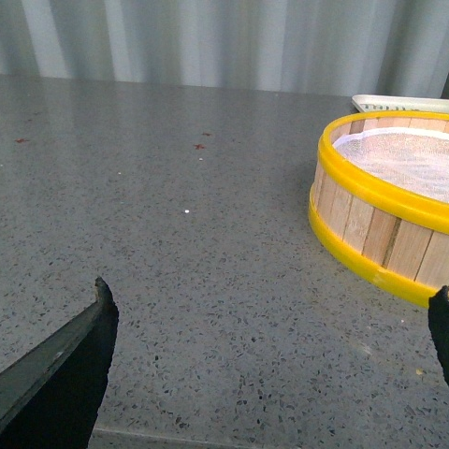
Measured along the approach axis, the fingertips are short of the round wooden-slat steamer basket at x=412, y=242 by 10.8 centimetres.
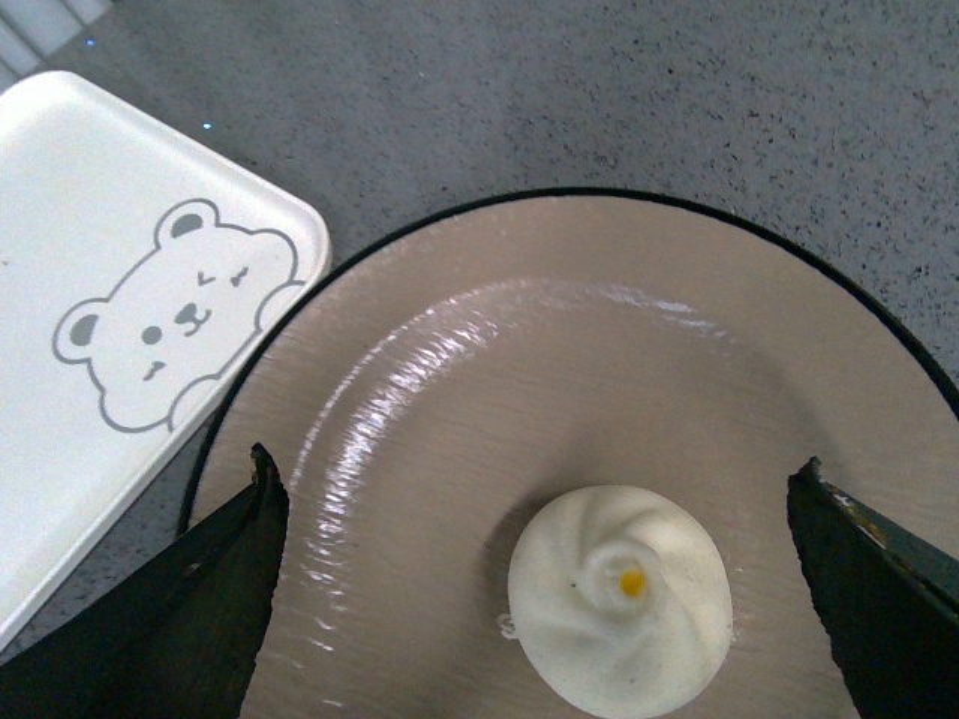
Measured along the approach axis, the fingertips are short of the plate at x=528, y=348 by 10.5 centimetres.
